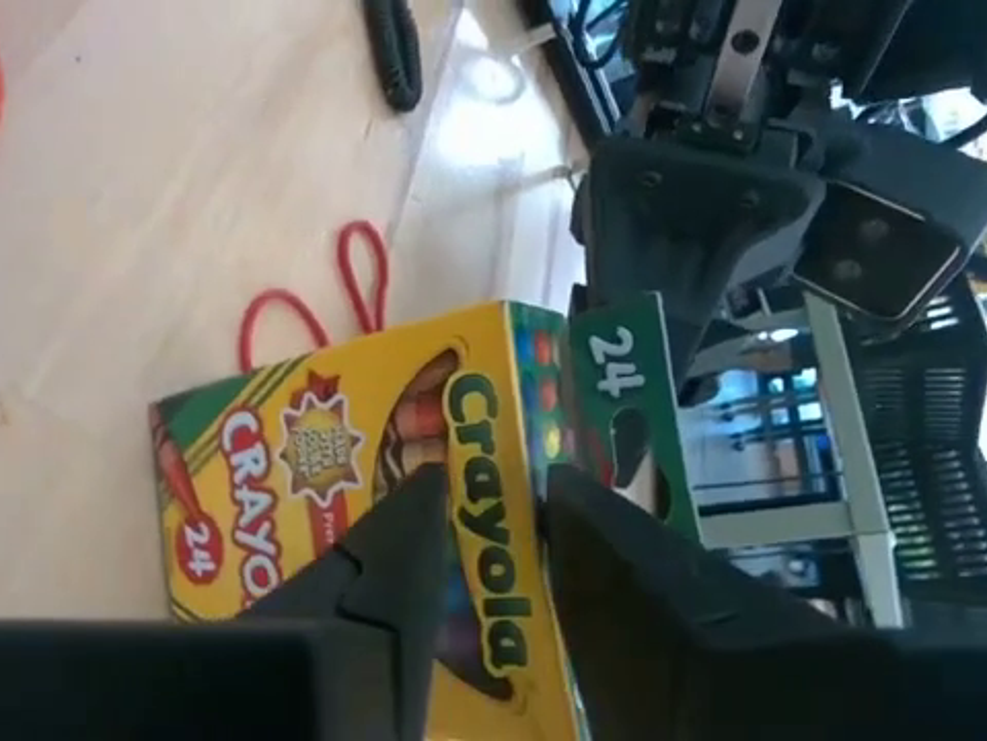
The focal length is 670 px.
Input: In 3D, how far are the fingertips from the crayon box at (x=286, y=443)? (Unit: centimeters)
Output: 4.7
